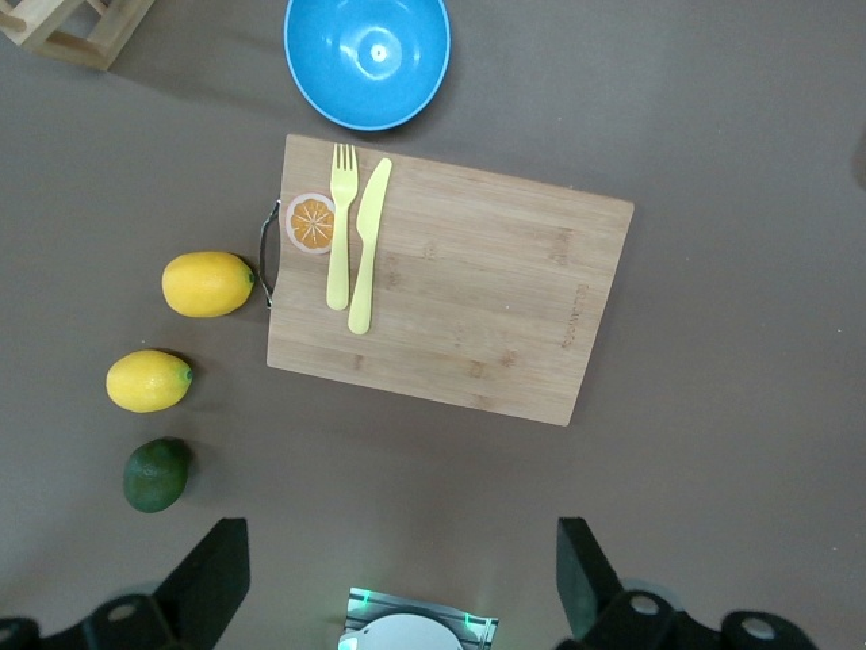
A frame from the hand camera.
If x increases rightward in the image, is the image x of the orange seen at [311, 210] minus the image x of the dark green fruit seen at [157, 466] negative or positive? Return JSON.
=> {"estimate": "positive"}
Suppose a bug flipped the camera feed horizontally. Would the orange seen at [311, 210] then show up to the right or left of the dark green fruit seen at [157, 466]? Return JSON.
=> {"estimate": "left"}
